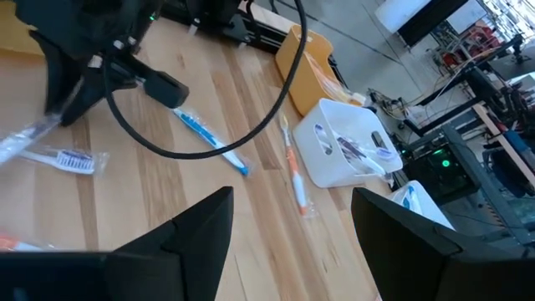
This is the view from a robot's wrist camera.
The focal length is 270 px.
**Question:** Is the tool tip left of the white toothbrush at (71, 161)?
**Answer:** no

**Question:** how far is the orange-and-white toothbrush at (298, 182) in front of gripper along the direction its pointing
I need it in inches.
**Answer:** about 11.4 inches

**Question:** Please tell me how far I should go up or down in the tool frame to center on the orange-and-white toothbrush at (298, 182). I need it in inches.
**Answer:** down: 5.5 inches

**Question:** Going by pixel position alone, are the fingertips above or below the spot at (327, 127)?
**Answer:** below

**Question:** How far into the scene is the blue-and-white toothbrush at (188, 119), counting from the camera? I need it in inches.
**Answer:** about 14.3 inches

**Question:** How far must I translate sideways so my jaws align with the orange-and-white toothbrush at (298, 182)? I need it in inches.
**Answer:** right: 1.4 inches

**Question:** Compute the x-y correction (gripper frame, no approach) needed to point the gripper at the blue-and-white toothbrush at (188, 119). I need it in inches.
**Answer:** left: 4.6 inches, down: 1.3 inches

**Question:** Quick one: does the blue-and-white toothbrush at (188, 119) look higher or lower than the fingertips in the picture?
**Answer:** higher

